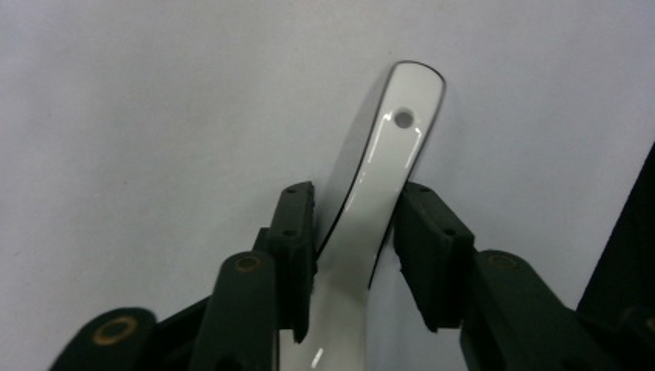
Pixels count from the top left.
**Given point <309, 277> and the table @ <156, 116>, return the one farther from the camera.**
That would be the table @ <156, 116>.

**Please report the distance between the lens and point <365, 228>.**
The depth is 10.1 cm.

**Please report the distance between the lens and the white spoon handle @ <386, 164>.**
It's roughly 10.6 cm from the lens.

**Give the depth of point <292, 206> relative to the camera.**
The camera is 8.2 cm from point <292, 206>.

**Give me the range from the camera to point <522, 237>.**
That's 10.9 cm.

**What distance is point <178, 176> from the camera at?**
The depth is 10.9 cm.

